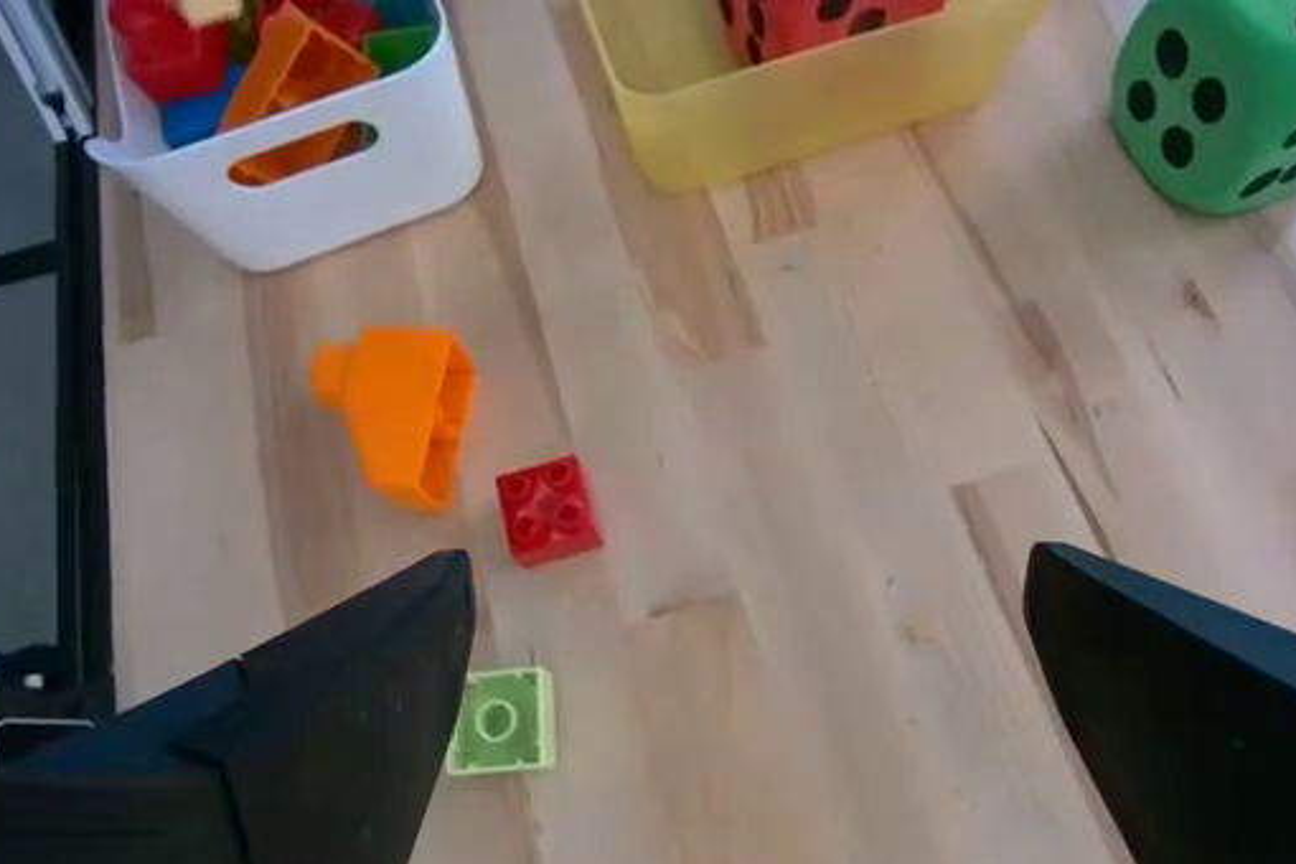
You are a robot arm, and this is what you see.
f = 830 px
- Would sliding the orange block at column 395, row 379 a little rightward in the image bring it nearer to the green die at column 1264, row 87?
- Yes.
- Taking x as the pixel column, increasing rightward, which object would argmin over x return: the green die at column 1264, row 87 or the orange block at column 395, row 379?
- The orange block.
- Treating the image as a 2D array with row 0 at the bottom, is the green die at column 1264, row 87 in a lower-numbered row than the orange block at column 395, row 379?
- No.
